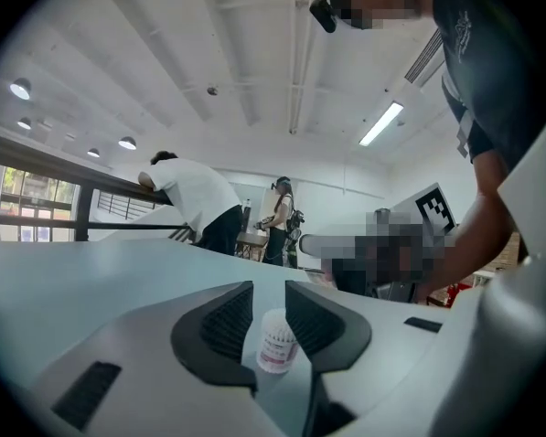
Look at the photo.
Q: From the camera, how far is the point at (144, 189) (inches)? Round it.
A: about 23 inches
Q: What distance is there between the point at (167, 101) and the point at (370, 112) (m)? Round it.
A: about 4.75 metres
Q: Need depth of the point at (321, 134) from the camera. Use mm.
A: about 3019 millimetres
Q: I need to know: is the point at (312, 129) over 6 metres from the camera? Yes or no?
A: no
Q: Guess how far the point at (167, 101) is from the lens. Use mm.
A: about 2351 millimetres
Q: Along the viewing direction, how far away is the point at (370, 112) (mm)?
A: about 1926 millimetres
